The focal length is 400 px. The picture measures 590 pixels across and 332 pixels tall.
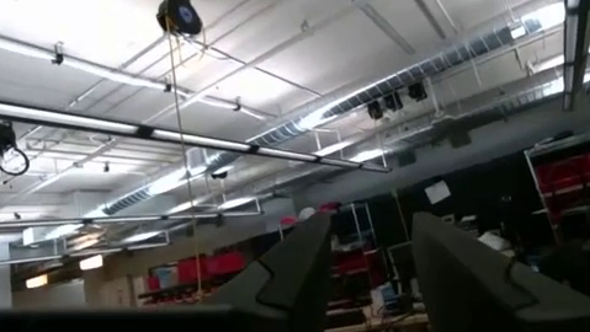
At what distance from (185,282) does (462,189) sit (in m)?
3.255

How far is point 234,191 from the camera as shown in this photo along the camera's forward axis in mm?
5714

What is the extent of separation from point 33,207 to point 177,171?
1.849 m

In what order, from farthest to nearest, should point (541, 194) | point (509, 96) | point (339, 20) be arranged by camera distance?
point (509, 96) > point (541, 194) > point (339, 20)

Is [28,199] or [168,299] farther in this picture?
[28,199]

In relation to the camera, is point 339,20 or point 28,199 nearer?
point 339,20

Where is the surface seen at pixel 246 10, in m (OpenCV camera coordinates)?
(-0.371, -1.228, 3.183)

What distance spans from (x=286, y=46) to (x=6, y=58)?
212.1 centimetres

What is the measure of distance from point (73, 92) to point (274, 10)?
1924mm

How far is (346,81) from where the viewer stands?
4.593 metres

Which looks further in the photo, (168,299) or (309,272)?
(168,299)

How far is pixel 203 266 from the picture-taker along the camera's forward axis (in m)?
3.085

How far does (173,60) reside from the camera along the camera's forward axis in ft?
11.413

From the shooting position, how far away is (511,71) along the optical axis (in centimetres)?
456.0

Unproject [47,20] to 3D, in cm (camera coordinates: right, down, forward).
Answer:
(-166.6, -99.0, 286.4)

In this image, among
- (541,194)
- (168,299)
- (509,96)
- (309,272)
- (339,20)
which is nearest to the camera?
(309,272)

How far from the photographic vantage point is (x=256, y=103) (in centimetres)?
461.1

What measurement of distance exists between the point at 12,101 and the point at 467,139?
4568 millimetres

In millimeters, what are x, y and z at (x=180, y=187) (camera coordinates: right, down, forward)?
(-1521, 288, 5550)

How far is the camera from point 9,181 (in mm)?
4743

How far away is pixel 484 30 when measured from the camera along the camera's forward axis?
377.2 centimetres

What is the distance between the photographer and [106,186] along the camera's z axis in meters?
5.430

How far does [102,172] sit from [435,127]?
418.7 cm
